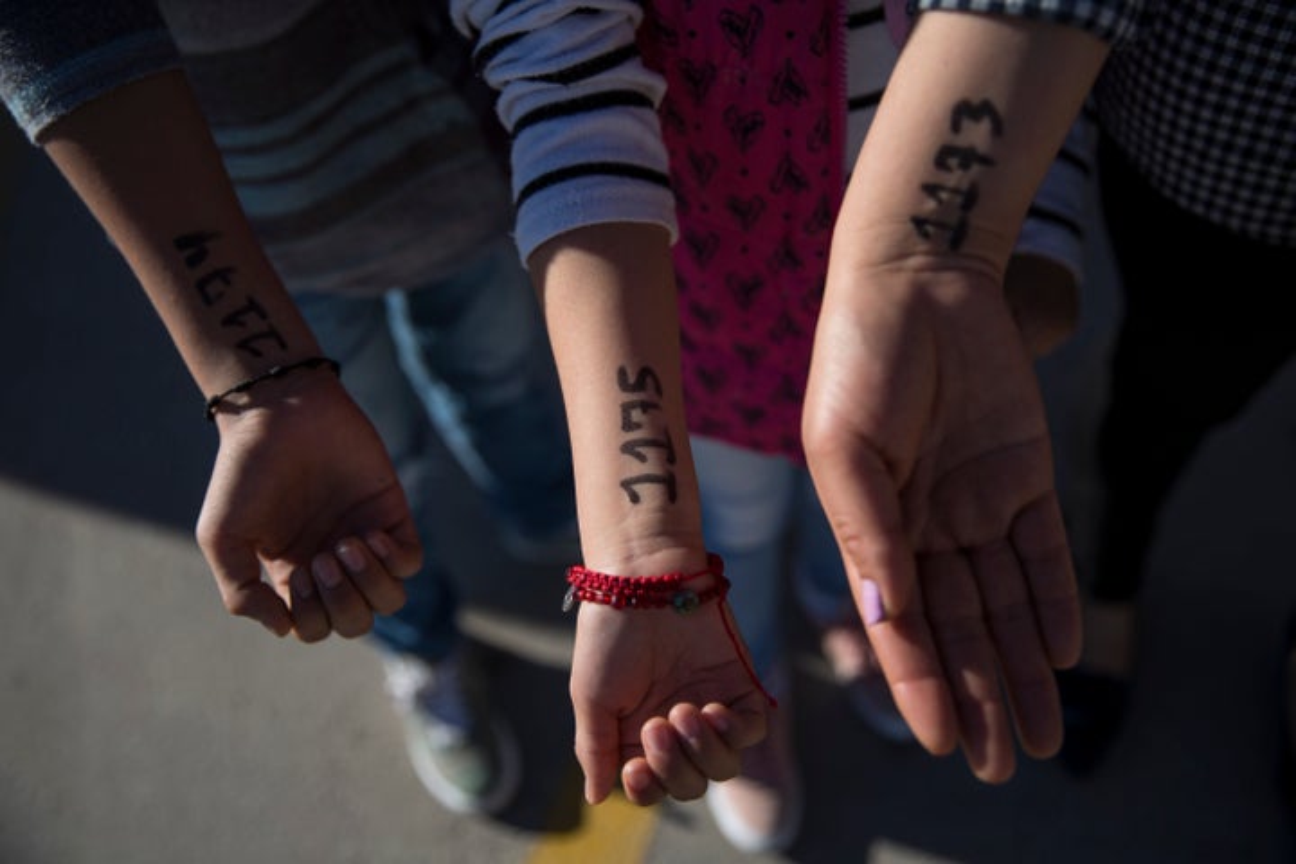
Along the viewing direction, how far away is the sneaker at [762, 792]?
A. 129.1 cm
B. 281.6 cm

A. 129.1 cm

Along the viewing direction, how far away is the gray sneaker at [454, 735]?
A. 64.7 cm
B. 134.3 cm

B. 134.3 cm

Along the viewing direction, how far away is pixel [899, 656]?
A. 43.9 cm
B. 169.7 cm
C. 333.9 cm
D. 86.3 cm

D. 86.3 cm

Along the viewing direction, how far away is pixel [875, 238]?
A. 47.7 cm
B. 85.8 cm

B. 85.8 cm

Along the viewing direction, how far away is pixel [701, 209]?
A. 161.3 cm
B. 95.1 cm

B. 95.1 cm

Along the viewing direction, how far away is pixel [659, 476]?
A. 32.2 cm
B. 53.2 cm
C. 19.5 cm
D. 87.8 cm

D. 87.8 cm

